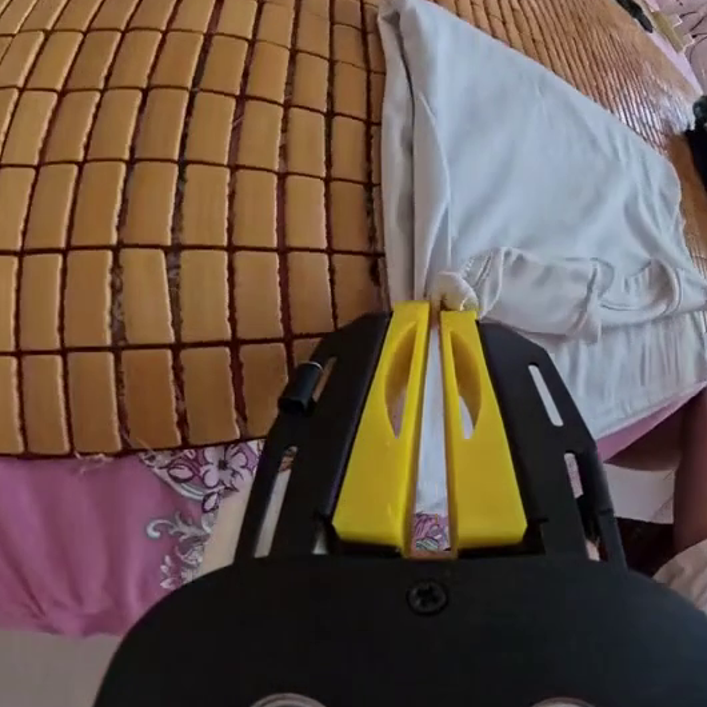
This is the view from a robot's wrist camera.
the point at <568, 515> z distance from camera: 59 mm
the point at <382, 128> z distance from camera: 211 mm
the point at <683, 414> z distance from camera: 509 mm
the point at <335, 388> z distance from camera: 92 mm
